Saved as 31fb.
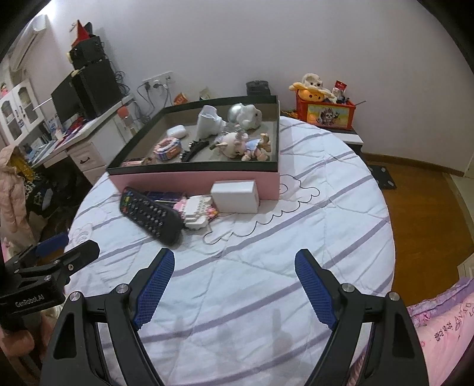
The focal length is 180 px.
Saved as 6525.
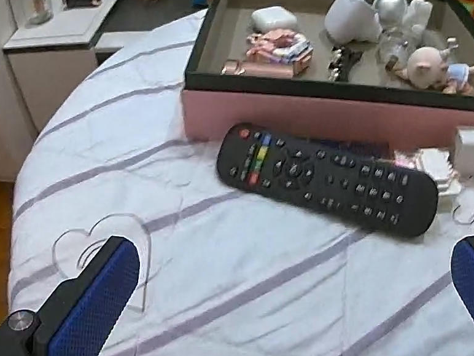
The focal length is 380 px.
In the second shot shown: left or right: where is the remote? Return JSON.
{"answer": "right"}
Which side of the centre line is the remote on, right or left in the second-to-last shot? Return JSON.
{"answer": "left"}
